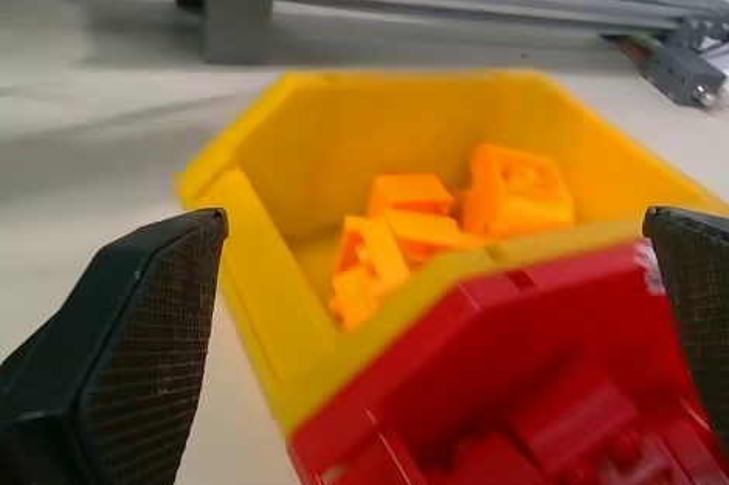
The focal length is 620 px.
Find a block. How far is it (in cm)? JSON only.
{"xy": [418, 192], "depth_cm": 26.9}
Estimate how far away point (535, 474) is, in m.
0.169
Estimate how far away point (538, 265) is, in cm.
17.1
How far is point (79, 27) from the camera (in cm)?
39.9
